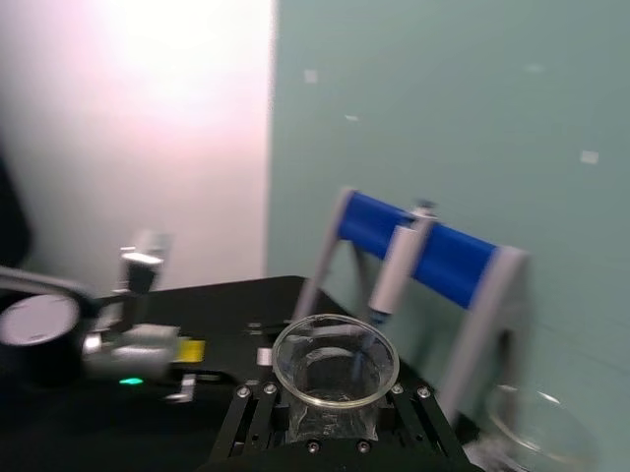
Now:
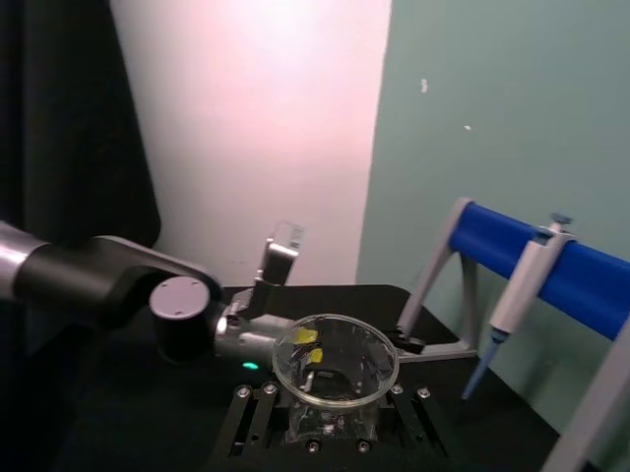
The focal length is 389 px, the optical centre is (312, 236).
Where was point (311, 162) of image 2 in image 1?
[206, 157]
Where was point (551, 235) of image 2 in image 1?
[418, 219]
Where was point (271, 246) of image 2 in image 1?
[127, 256]
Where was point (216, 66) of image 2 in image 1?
[88, 54]
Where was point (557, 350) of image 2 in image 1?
[437, 323]
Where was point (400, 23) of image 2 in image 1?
[285, 13]
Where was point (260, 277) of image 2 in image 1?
[126, 288]
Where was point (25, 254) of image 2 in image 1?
out of view
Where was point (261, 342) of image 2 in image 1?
[139, 354]
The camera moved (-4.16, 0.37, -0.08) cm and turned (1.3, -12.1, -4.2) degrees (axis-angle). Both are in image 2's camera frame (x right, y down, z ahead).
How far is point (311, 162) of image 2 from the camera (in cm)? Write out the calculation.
Same point in image 1: (206, 157)
Lens distortion: small
Without the rotation = (206, 157) rotated by (-1.3, 12.1, 4.2) degrees = (296, 164)
Shift in x = 296 − 311 = -15 px
Pixels from centre = 296 − 312 = -16 px
Depth = (focal length × move right − pixels from centre × move ahead) / shift = (389 × (-4.16) − (-16) × (-0.08)) / (-15) = (-1618.24 − 1.28) / (-15) = -1619.52 / (-15) = 108.0 cm
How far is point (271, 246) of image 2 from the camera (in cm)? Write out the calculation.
Same point in image 1: (127, 256)
Lens distortion: small
Without the rotation = (127, 256) rotated by (-1.3, 12.1, 4.2) degrees = (218, 253)
Shift in x = 218 − 271 = -53 px
Pixels from centre = 218 − 312 = -94 px
Depth = (focal length × move right − pixels from centre × move ahead) / shift = (389 × (-4.16) − (-94) × (-0.08)) / (-53) = (-1618.24 − 7.52) / (-53) = -1625.76 / (-53) = 30.7 cm
